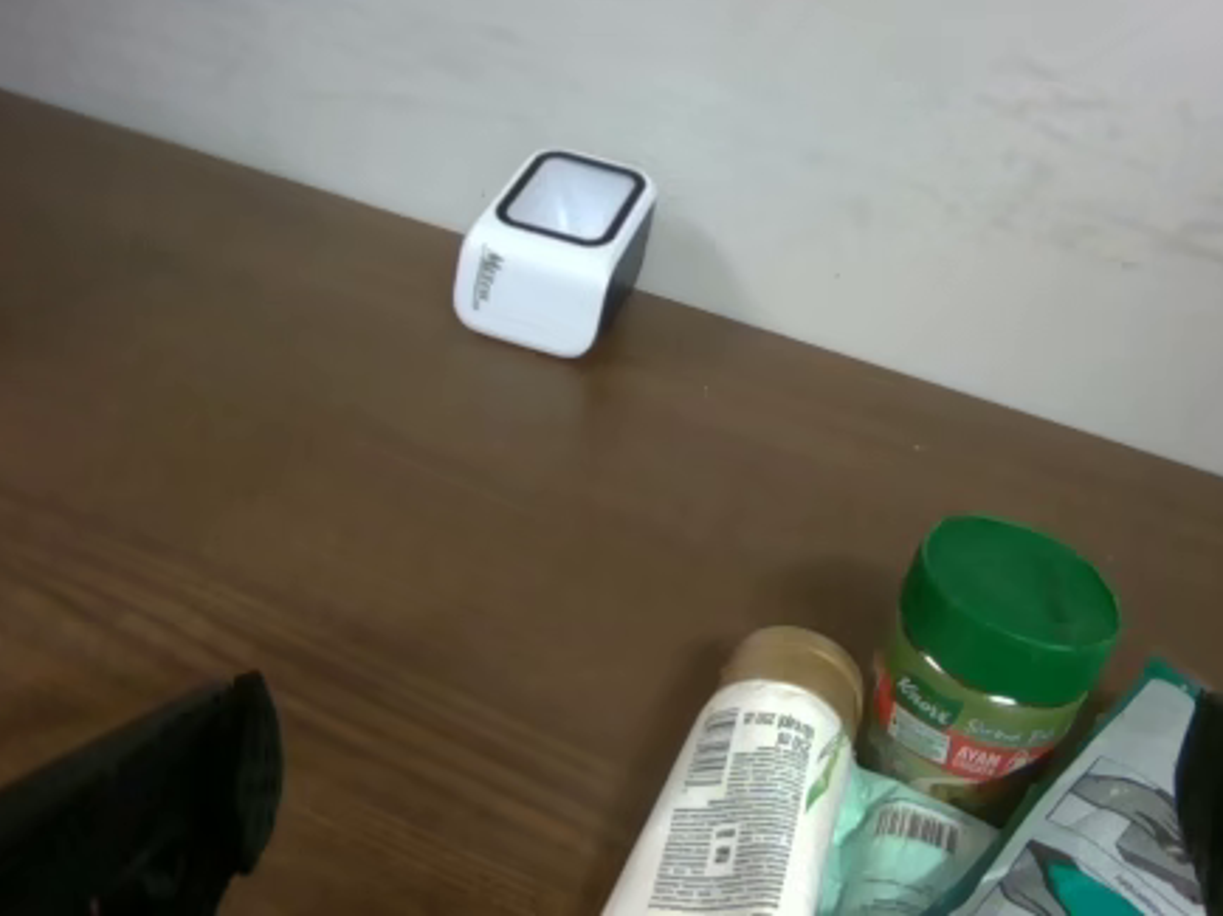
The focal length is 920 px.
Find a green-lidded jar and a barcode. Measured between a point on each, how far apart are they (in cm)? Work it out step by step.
Green-lidded jar: at (987, 663), depth: about 26.9 cm
Barcode: at (719, 728), depth: about 26.9 cm
Offset across the image: about 8.1 cm
Depth offset = 26.9 - 26.9 = 0.0 cm
Straight-line distance = sqrt(offset across the image^2 + depth offset^2) = sqrt(8.1^2 + 0.0^2) = 8.1 cm
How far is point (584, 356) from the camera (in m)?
0.550
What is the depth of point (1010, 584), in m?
0.286
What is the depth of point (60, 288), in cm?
49.5
